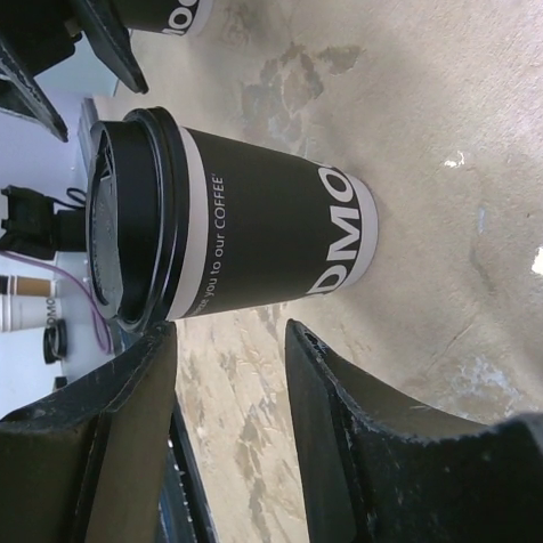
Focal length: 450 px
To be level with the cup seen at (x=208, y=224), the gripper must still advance 3.0 cm.
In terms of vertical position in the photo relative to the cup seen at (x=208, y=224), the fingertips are further down.
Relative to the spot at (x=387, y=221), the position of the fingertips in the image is lower.
